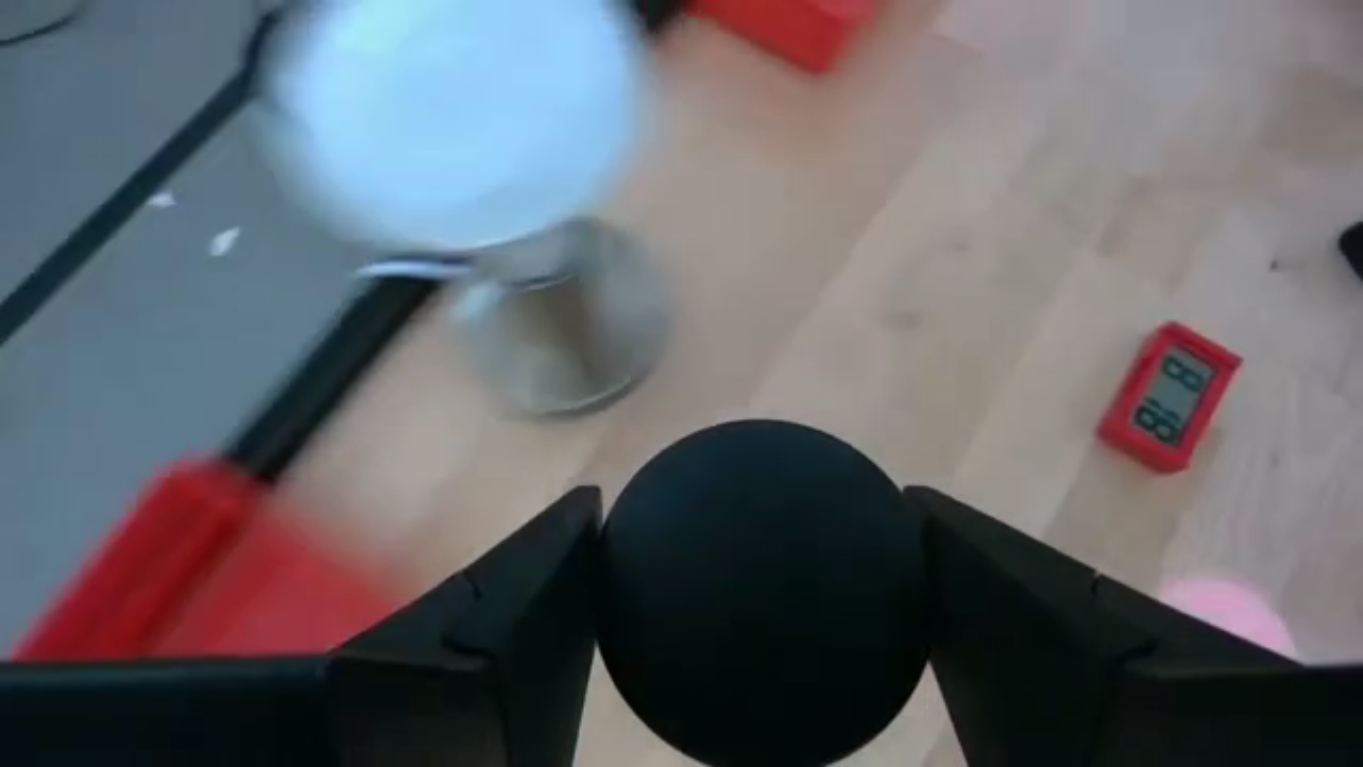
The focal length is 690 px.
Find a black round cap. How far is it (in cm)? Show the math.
Position in the image: (763, 595)
Edges: (599, 594), (927, 594)
Apparent size = 927 - 599 = 328 px
True size ≈ 4.3 cm
Depth = focal length · true size / apparent size = 690 · 4.3 / 328 = 9.0 cm
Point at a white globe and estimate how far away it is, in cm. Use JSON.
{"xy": [452, 109], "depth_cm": 16.2}
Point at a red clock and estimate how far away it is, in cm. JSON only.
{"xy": [1157, 418], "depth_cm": 29.7}
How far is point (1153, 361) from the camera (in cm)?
30.6
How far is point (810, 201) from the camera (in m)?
0.346
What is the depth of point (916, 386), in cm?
31.7
